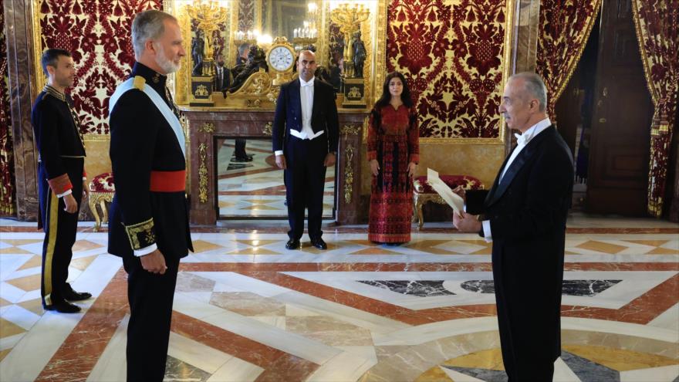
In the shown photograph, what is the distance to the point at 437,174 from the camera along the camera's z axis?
2402 millimetres

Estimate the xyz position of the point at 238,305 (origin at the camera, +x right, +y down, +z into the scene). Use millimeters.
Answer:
(-635, 720, 3807)

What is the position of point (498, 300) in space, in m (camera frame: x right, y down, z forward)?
(0.62, 0.42, 2.35)

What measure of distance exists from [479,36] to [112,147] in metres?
4.90

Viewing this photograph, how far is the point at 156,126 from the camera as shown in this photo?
2146 mm

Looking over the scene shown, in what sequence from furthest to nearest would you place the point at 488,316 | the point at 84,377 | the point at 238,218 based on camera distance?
1. the point at 238,218
2. the point at 488,316
3. the point at 84,377

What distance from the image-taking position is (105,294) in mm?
3986

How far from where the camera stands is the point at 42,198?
140 inches

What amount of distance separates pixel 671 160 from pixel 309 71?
423cm

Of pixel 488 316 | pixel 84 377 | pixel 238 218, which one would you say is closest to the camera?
pixel 84 377

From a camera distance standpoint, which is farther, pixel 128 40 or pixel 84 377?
pixel 128 40

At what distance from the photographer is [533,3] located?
6035 mm

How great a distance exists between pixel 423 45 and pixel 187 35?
2387mm

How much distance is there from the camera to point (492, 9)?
20.3 feet

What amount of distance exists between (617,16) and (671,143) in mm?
1487

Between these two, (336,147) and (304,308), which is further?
(336,147)

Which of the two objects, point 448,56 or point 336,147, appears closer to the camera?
point 336,147

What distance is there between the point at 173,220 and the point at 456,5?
186 inches

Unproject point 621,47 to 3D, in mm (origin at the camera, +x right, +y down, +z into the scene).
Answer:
(3074, -1564, 6629)

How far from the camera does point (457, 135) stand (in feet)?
21.1

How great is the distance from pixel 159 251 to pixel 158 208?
6.2 inches

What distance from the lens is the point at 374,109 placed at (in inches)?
205

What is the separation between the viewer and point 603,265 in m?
4.85
